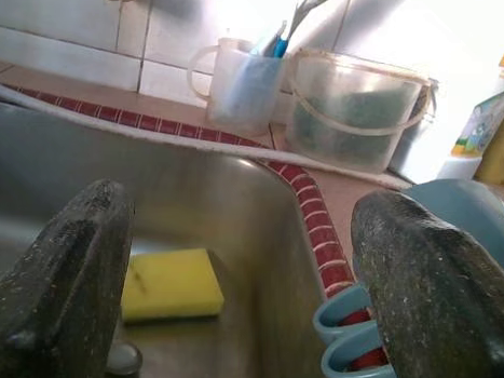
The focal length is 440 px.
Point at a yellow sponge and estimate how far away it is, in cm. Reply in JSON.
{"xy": [173, 284], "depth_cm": 41.3}
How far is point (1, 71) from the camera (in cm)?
44.0
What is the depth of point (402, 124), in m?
0.372
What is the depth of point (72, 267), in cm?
6.6
